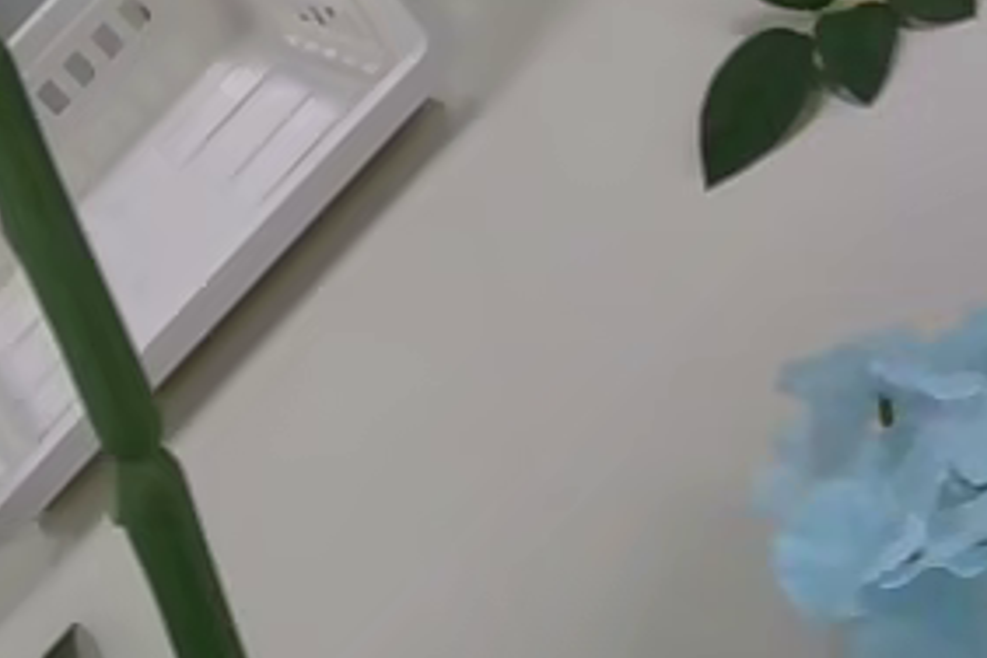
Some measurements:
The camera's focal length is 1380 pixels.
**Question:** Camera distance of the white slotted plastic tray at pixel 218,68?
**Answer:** 0.882 meters

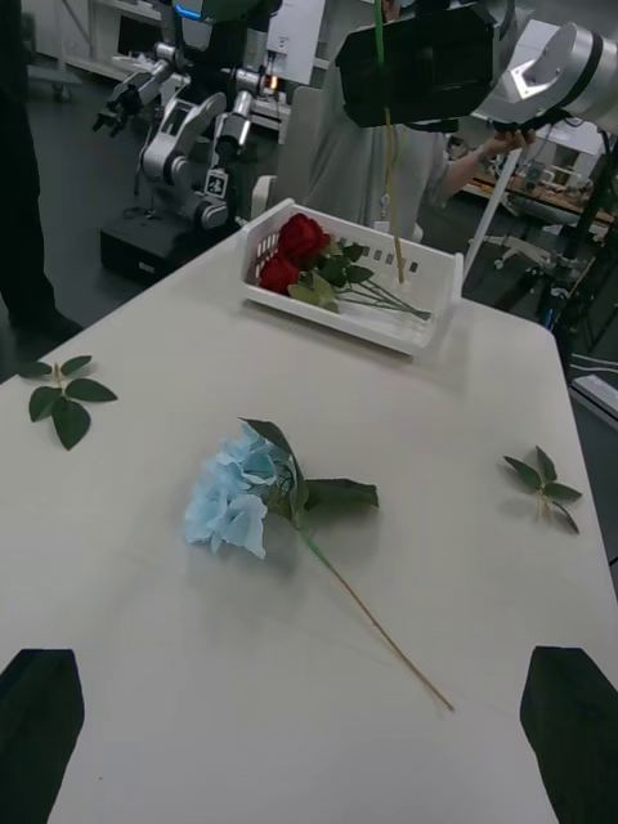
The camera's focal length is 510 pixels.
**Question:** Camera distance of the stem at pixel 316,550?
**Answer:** 0.493 meters

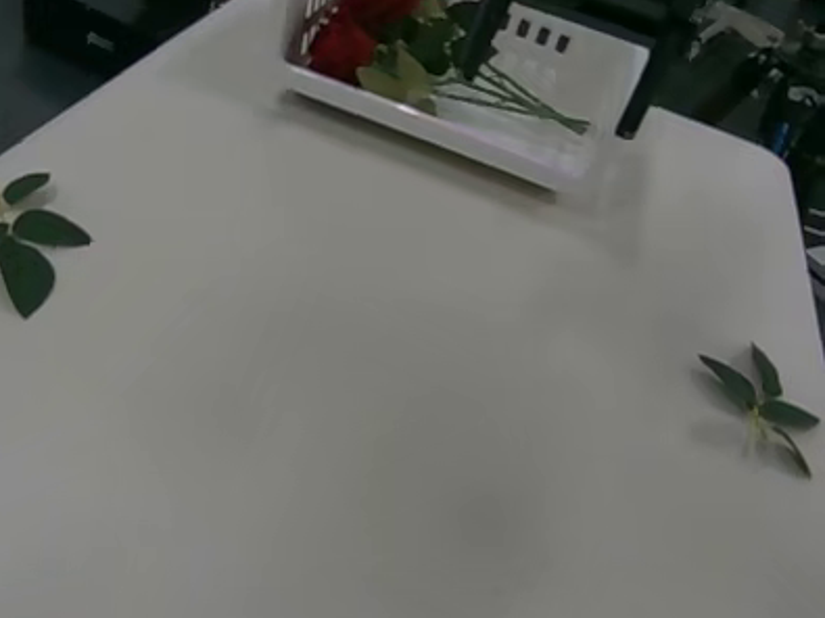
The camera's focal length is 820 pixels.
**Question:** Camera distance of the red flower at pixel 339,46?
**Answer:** 0.844 meters

